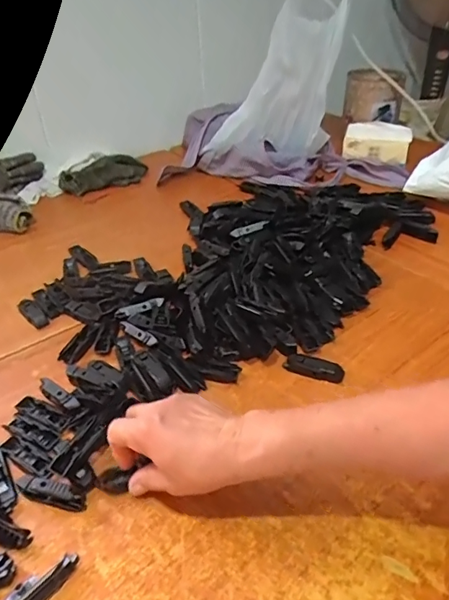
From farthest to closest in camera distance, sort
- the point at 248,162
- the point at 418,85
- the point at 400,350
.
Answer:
the point at 418,85 → the point at 248,162 → the point at 400,350

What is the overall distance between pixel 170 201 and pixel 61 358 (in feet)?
1.42

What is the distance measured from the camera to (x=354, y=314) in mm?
599

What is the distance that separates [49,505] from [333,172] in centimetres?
80.1

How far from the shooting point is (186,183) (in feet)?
3.20

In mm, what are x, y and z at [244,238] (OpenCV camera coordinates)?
(31, -94, 710)

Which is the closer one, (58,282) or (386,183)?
(58,282)

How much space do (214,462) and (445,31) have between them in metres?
1.53

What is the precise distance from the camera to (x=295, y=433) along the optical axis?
1.156 ft

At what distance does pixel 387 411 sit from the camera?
1.088 feet

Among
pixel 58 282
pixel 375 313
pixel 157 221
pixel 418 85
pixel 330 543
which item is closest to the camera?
pixel 330 543

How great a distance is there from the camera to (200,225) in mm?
757

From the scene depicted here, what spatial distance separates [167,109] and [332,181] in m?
0.51

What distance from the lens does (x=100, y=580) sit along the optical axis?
0.37m

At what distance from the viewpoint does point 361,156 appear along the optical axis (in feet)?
3.22

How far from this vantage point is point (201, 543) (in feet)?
1.27

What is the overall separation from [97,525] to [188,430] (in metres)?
0.13

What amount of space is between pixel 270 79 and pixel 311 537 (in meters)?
0.84

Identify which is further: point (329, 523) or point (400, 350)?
point (400, 350)

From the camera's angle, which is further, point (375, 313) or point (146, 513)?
point (375, 313)

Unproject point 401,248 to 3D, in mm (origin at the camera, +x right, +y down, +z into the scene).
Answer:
(278, -81, 732)

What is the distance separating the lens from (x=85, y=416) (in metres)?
0.49

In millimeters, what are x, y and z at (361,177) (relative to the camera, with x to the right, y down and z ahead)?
(278, -248, 948)
